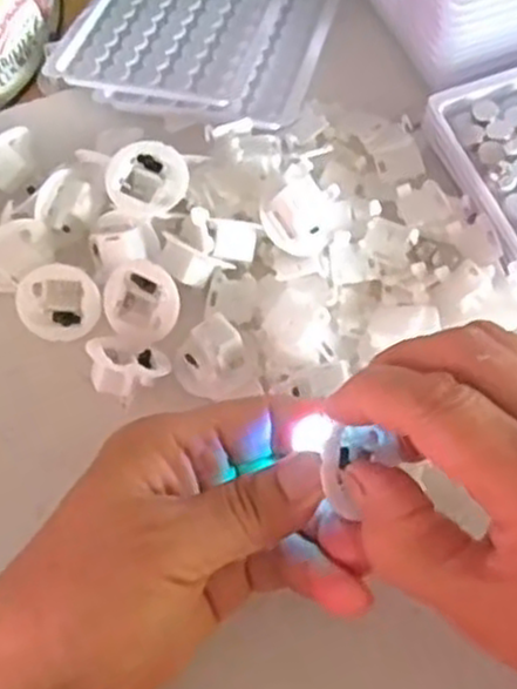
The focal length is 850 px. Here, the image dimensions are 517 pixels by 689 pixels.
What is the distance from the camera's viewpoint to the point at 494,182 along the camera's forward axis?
34.3cm

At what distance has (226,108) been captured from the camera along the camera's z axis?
382mm

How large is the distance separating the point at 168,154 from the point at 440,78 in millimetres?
132

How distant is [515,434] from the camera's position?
0.208m

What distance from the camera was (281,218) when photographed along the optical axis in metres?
0.338

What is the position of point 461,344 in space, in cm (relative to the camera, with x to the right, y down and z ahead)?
(5.5, 0.0, 23.0)

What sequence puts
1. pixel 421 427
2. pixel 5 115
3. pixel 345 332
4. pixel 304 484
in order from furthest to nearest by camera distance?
1. pixel 5 115
2. pixel 345 332
3. pixel 304 484
4. pixel 421 427

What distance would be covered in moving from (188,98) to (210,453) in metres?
0.193

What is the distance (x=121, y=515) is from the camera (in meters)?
0.242

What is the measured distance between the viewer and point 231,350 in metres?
0.326

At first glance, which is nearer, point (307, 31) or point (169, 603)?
point (169, 603)

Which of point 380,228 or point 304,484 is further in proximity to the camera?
point 380,228

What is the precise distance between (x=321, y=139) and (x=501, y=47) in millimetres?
87

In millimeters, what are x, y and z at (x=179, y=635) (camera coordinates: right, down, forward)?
(-24, 87, 256)

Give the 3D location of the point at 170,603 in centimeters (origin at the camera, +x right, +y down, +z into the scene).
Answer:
(-2.5, 7.3, 24.1)

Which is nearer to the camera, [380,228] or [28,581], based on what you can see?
[28,581]

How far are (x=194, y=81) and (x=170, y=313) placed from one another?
0.405 feet

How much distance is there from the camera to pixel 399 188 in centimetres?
36.0

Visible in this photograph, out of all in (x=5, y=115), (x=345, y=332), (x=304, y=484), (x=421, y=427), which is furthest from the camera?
(x=5, y=115)

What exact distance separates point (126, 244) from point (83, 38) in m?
0.136

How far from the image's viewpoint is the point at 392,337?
0.326 meters

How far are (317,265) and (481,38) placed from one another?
125 mm

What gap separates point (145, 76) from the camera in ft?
1.290
